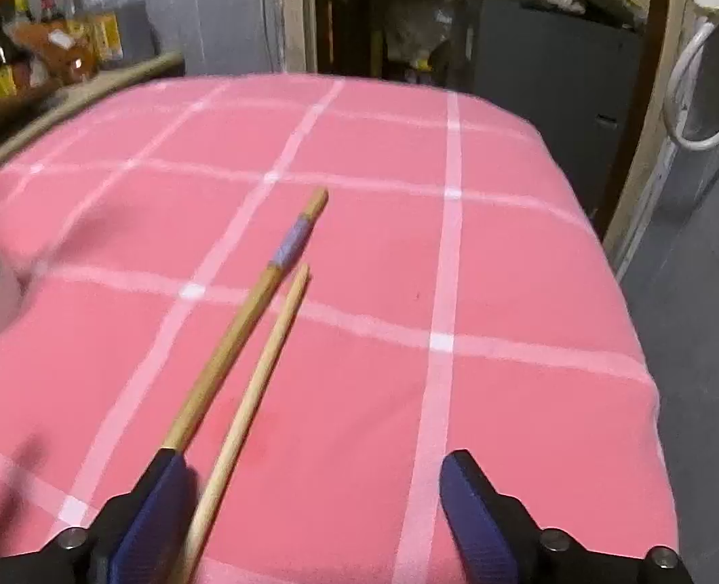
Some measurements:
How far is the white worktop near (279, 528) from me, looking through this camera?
This photo doesn't show any white worktop.
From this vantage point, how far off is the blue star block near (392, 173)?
The camera can't see the blue star block from here.
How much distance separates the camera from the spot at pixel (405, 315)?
I'd say 16.8cm.
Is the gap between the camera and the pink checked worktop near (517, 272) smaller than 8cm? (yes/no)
No
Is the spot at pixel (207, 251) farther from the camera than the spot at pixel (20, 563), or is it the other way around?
It would be the spot at pixel (207, 251).
